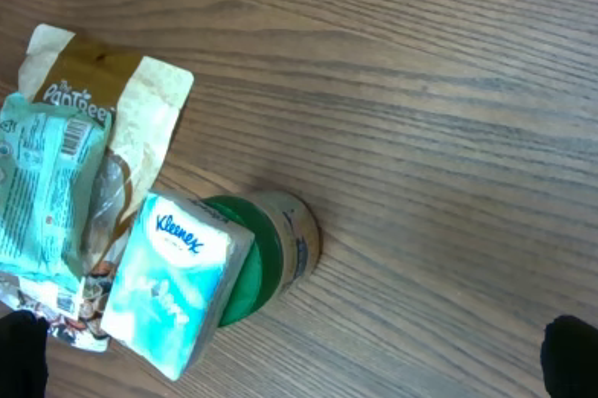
- Measuring the teal-and-white Kleenex tissue pack's sideways offset from the gripper along the camera's right-to-left axis, is it negative or positive?
Options: positive | negative
- positive
- In a sideways sweep starting at the far left edge of the camera view, does the gripper line up with the teal-and-white Kleenex tissue pack before or after its current spot?
Options: before | after
- before
